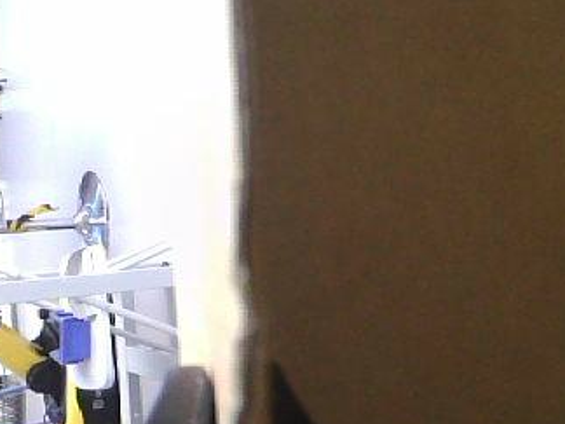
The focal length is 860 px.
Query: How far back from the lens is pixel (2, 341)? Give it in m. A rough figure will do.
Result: 2.2 meters
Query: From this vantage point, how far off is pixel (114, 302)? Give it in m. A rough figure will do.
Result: 1.9 meters
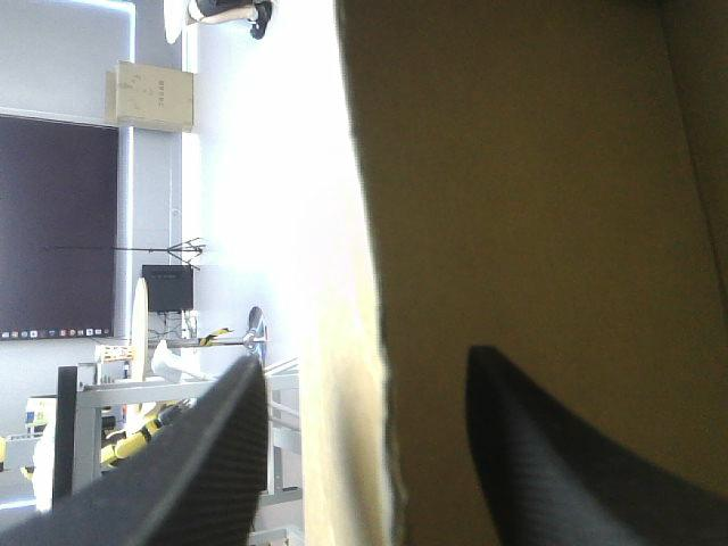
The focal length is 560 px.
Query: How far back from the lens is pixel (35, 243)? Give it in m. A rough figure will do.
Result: 3.2 meters
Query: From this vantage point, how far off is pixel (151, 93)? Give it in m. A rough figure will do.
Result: 3.8 meters
